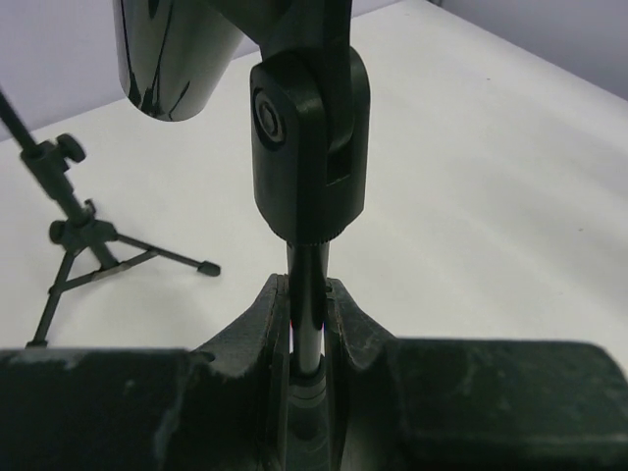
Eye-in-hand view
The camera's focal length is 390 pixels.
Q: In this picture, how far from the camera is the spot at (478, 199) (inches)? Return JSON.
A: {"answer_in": 18.9}
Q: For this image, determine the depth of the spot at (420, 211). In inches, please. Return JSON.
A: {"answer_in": 18.2}
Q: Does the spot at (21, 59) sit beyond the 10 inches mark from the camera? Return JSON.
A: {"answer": true}
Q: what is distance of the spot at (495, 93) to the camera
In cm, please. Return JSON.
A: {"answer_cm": 62.5}
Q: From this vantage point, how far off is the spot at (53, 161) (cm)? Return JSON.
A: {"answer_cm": 26.3}
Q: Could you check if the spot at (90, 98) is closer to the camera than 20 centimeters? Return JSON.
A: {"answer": false}
